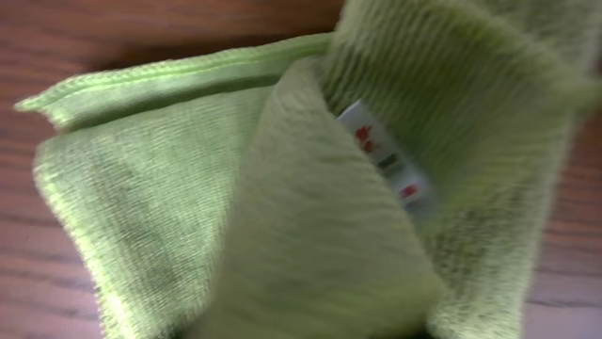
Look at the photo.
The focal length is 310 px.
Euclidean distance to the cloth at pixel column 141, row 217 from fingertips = 5.6 cm
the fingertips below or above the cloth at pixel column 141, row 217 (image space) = below
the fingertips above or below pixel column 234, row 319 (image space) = above
